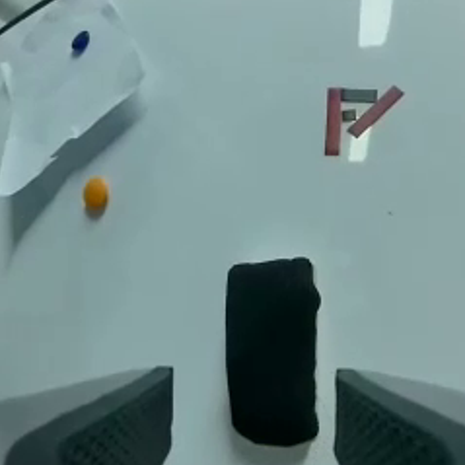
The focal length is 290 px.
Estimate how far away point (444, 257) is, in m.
0.169
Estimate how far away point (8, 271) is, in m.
0.294
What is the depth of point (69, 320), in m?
0.251
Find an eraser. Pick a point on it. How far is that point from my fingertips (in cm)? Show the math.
Where the fingertips would meet: at (226, 359), depth: about 10.7 cm
Eraser: at (273, 353), depth: about 16.1 cm
Forward = object depth - fingertip depth = 16.1 - 10.7 = 5.4 cm
Right of the fingertips: about 2.4 cm
Down from the fingertips: about 2.3 cm
Total distance = sqrt(forward^2 + right^2 + down^2) = sqrt(5.4^2 + 2.4^2 + 2.3^2) = 6.3 cm
